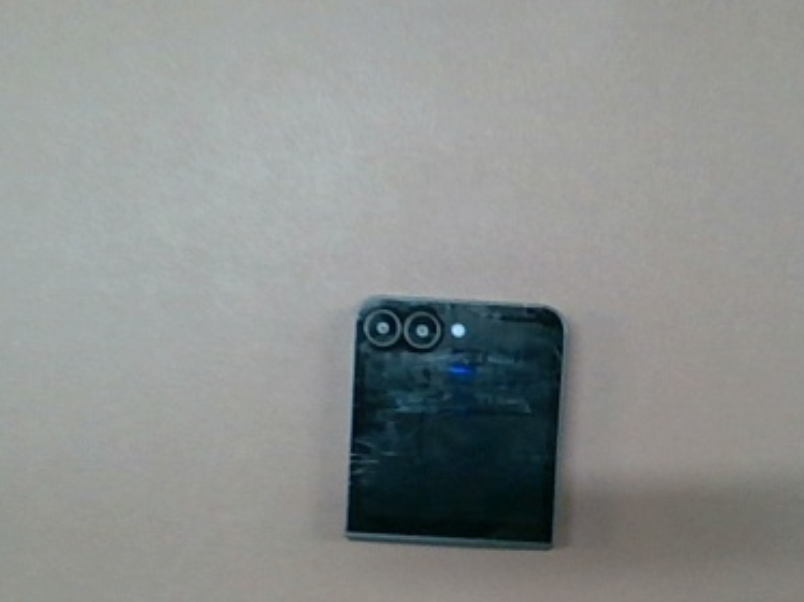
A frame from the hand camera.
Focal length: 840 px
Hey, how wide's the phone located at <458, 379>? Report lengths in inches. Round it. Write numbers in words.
Three inches.
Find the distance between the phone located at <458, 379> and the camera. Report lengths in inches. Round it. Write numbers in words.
Eleven inches.
